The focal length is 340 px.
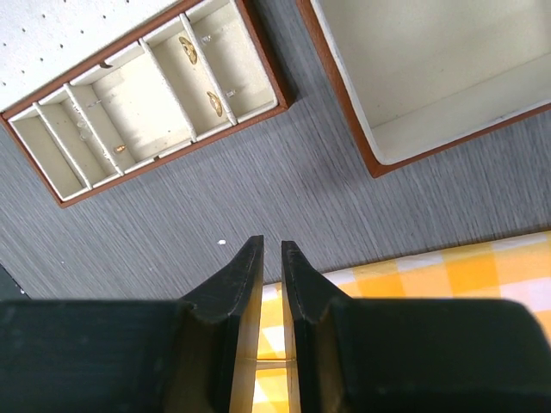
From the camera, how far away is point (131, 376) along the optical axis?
3.0 centimetres

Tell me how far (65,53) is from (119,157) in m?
0.057

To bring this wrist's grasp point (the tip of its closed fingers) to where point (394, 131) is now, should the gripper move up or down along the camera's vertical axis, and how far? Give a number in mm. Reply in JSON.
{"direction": "up", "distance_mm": 51}

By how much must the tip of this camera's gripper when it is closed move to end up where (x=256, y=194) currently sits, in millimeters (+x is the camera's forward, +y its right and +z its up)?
(57, -10, 25)

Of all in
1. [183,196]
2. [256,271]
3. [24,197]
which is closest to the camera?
[256,271]

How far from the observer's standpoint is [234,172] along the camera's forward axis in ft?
0.666

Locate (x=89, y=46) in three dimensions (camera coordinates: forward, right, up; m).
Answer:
(0.164, -0.092, 0.078)

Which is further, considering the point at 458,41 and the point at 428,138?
the point at 458,41

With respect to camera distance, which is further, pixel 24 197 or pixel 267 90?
pixel 24 197

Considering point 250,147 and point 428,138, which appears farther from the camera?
point 250,147

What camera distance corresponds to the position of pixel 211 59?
0.549 ft

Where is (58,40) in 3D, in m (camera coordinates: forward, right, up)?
(0.165, -0.108, 0.082)

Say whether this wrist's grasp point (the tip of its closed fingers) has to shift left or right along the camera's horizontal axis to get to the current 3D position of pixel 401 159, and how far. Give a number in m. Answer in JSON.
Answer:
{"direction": "right", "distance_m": 0.047}

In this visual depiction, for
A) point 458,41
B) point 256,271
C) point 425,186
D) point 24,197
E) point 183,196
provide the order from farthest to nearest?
point 24,197, point 183,196, point 425,186, point 458,41, point 256,271

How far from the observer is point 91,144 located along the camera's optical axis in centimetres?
20.5

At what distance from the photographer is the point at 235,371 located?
67mm

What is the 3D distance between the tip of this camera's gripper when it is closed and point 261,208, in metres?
0.063

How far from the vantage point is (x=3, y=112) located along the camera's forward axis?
0.617ft

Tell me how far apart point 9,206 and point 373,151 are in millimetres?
264

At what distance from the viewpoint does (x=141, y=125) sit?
197 mm

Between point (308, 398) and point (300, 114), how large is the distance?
0.146 meters

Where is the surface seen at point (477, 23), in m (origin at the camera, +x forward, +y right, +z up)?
(0.148, 0.089, 0.081)

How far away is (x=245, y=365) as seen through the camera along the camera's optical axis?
89mm

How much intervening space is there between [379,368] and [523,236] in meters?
0.202

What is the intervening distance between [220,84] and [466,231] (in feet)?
0.521

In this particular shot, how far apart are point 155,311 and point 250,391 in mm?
82

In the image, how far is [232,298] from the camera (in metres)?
0.081
